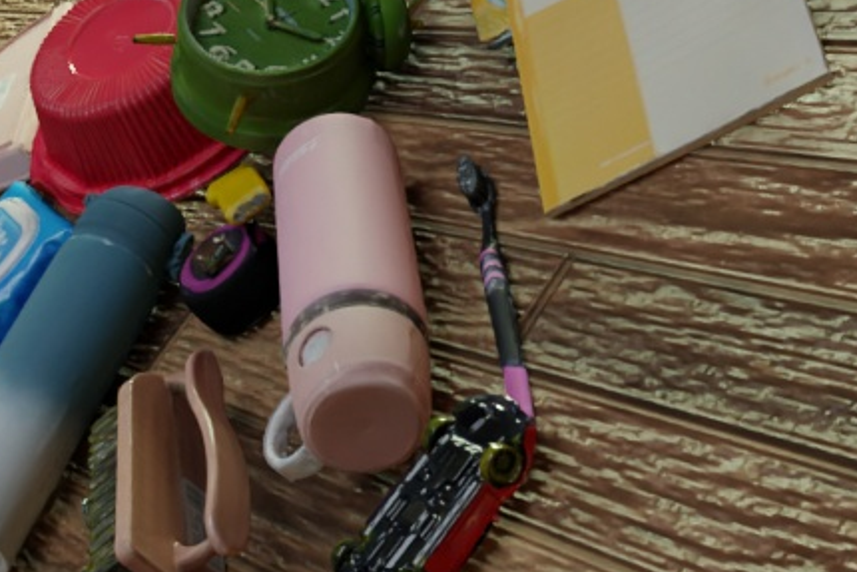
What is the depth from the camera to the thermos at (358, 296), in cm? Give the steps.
Edge pixels: (360, 115), (346, 472)
True size parallel to the image plane ≈ 16.6 cm
Size in the image = √((360 - 346)² + (472 - 115)²) = 357 px
Focal length ≈ 1830 px
Depth = focal length × true size / size in the image = 1830 × 16.6 / 357 = 85.1 cm
